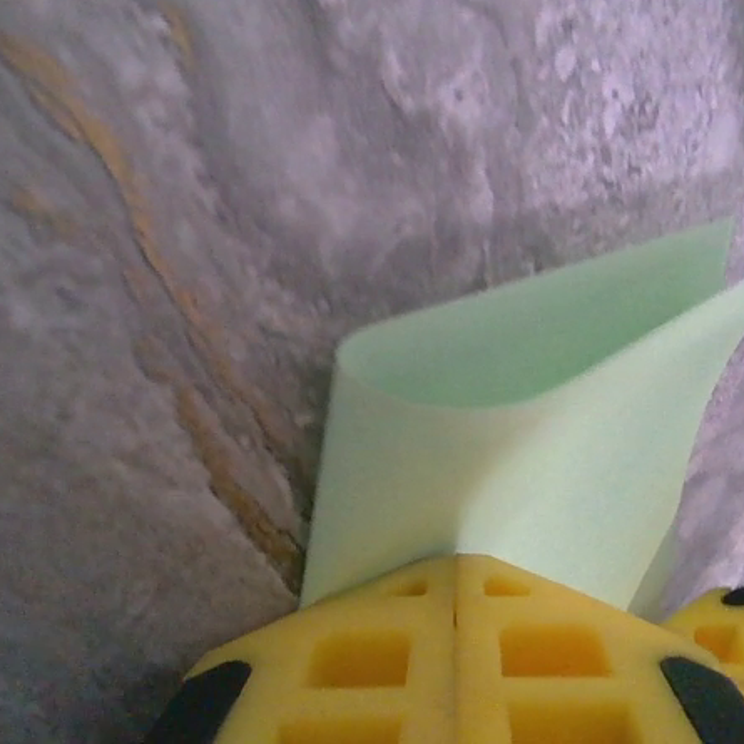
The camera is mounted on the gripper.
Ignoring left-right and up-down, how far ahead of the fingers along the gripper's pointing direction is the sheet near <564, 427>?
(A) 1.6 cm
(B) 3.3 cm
(A)
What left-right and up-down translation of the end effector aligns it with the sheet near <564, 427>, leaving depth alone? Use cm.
right: 1.7 cm and up: 1.7 cm
